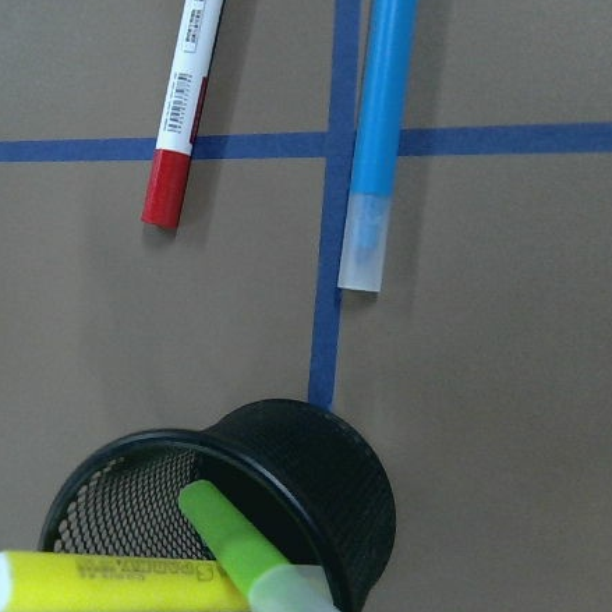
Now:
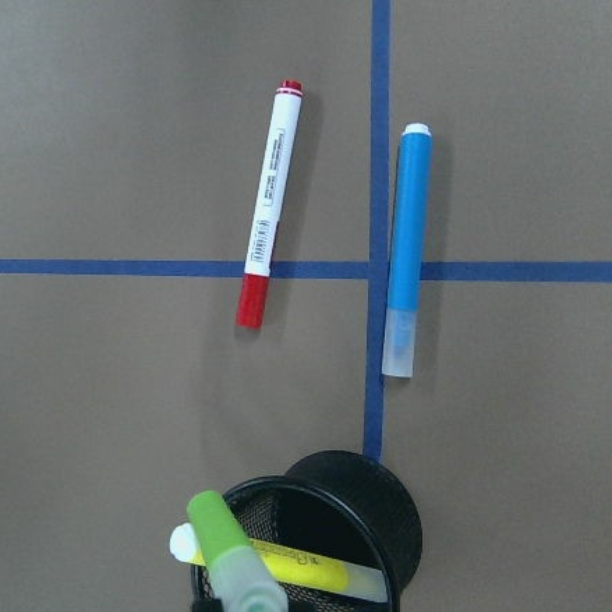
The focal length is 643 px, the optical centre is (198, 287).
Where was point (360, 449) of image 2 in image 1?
[306, 394]
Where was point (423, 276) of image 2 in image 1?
[402, 150]
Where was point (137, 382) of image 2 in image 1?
[18, 305]
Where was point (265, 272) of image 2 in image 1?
[184, 148]
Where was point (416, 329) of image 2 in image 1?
[389, 225]
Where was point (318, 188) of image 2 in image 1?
[261, 32]
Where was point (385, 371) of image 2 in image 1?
[343, 283]
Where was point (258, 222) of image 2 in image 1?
[176, 76]
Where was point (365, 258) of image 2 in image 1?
[323, 128]
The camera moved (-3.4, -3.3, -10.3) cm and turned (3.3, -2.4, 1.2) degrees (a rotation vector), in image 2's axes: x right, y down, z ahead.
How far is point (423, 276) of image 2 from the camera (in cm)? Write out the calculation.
Match in image 1: (402, 150)
Lens distortion: small
Without the rotation = (402, 150) rotated by (-3.3, 2.4, -1.2) degrees = (427, 182)
Shift in y = 182 - 276 = -94 px
Pixels from centre = 182 - 287 = -105 px
Depth = (focal length * move down - pixels from centre * move ahead) / shift = (643 * (-3.3) - (-105) * (-10.3)) / (-94) = (-2121.9 - 1081.5) / (-94) = -3203.4 / (-94) = 34.1 cm
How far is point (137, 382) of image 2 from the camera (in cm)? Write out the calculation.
Match in image 1: (18, 305)
Lens distortion: small
Without the rotation = (18, 305) rotated by (-3.3, 2.4, -1.2) degrees = (47, 345)
Shift in x = 47 - 137 = -90 px
Pixels from centre = 47 - 198 = -151 px
Depth = (focal length * move right - pixels from centre * move ahead) / shift = (643 * (-3.4) - (-151) * (-10.3)) / (-90) = (-2186.2 - 1555.3) / (-90) = -3741.5 / (-90) = 41.6 cm
